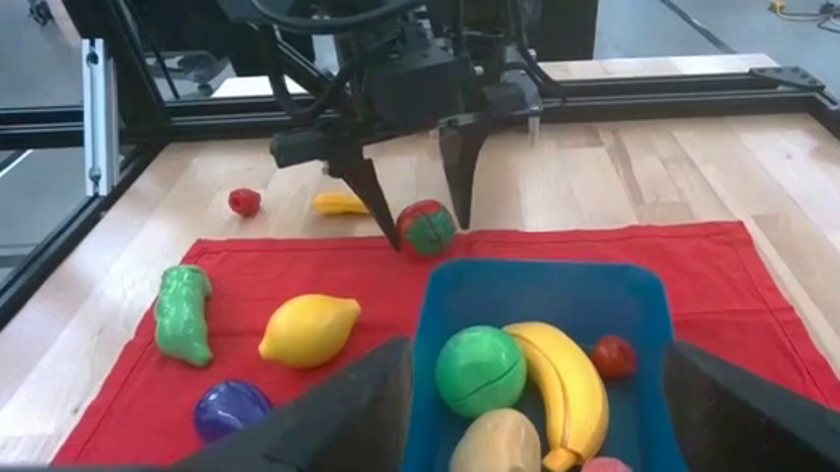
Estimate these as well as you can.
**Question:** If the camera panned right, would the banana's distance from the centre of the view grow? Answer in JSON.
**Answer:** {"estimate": "no"}

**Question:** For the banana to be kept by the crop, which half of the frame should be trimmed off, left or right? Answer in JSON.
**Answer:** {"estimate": "left"}

